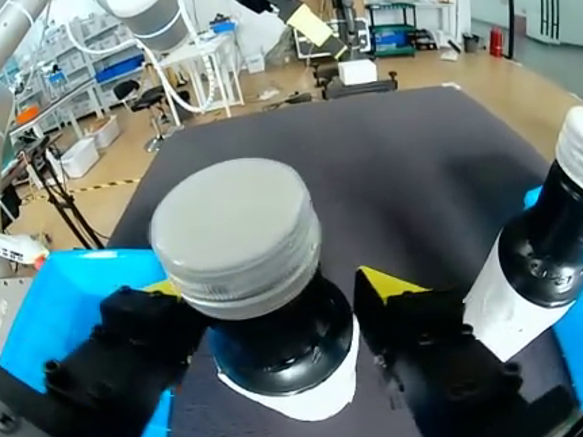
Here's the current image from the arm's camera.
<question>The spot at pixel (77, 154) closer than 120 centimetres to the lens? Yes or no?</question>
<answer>No.</answer>
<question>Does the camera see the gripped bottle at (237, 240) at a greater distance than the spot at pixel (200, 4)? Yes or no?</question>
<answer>No.</answer>
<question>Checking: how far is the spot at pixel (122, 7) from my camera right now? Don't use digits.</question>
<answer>Twenty-six centimetres.</answer>
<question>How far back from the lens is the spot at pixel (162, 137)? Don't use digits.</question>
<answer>Two hundred forty centimetres.</answer>
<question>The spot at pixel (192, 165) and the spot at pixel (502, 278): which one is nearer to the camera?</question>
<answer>The spot at pixel (502, 278).</answer>
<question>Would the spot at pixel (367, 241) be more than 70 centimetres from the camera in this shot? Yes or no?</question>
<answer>No.</answer>
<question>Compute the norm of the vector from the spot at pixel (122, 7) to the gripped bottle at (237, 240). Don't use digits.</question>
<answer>Forty-two centimetres.</answer>
